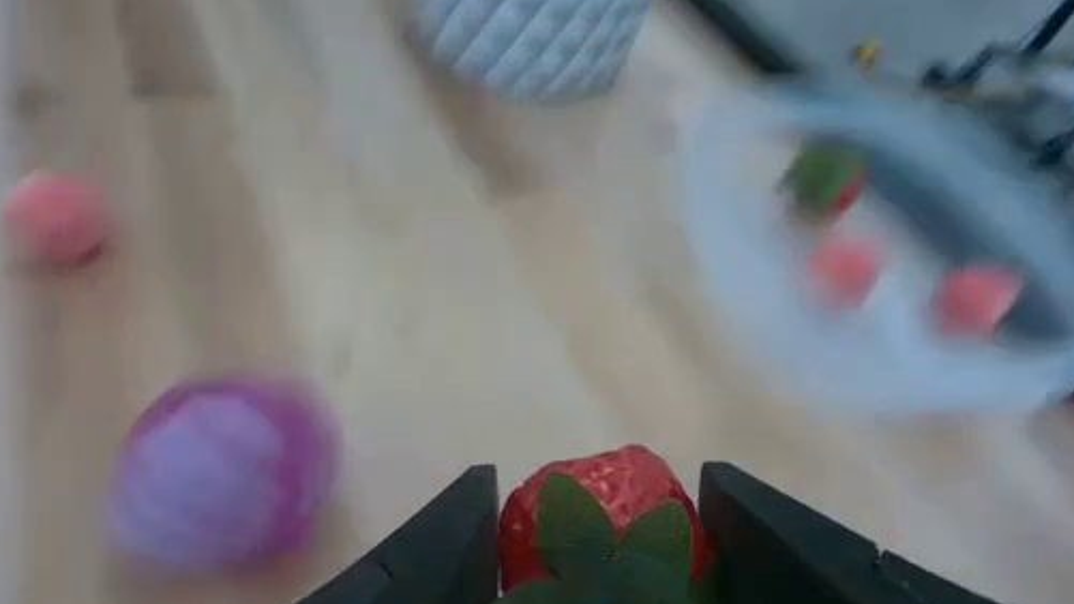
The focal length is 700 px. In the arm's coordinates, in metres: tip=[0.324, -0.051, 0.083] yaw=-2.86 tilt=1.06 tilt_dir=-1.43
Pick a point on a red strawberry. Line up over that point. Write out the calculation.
Red strawberry: at (609, 495)
Spot straight below the gripper: (601, 490)
Gap right in the picture ≈ -0.002 m
Gap up in the picture ≈ -0.007 m
Picture right, in the arm's axes = (cos(yaw), sin(yaw)) = (cos(-2.86), sin(-2.86)) = (-0.961, -0.278)
Picture up, in the arm's axes = (-sin(yaw), cos(yaw)) = (0.278, -0.961)
Move = gap right · picture right + gap up · picture up = -0.002 · (-0.961, -0.278) + (-0.007) · (0.278, -0.961) = (0.000, 0.007) m
Target = tip + move = (0.324, -0.051) + (0.000, 0.007) = (0.324, -0.044) m
Distance to move = √(0.000² + 0.007²) = 0.007 m
Lined up to begin with (within 0.02 m)? 0.007 < 0.02, so yes
